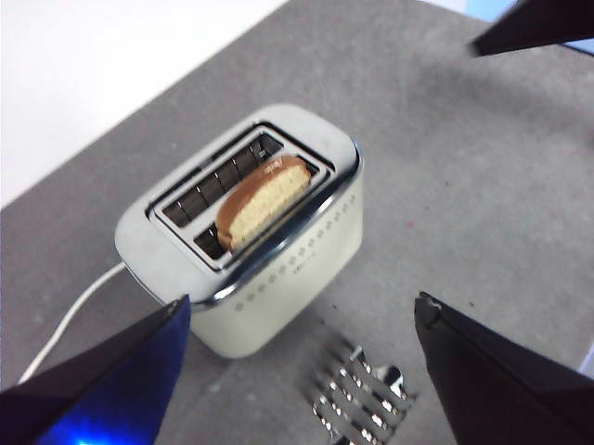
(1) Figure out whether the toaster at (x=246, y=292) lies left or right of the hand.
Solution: Left
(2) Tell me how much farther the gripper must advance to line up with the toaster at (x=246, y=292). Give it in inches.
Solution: 8.8 in
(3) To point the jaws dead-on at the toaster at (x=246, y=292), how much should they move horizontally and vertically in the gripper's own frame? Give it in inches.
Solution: 2.1 in left, 4.8 in down
